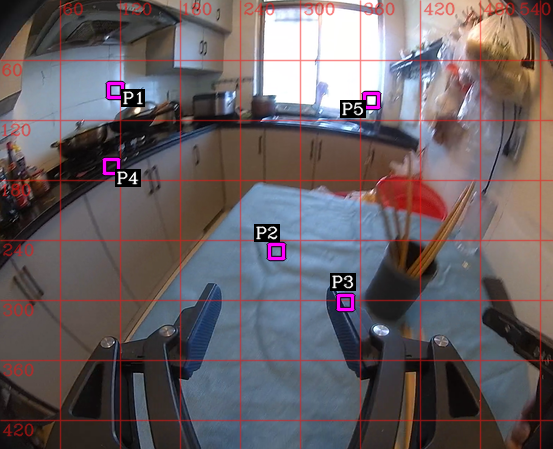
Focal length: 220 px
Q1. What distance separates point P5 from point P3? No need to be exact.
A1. 205 centimeters

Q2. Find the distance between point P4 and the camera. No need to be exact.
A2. 68 centimeters

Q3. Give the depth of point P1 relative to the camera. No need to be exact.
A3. 92 centimeters

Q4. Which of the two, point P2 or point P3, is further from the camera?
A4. point P2

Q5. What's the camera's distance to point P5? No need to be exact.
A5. 158 centimeters

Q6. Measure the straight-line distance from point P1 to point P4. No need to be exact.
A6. 79 centimeters

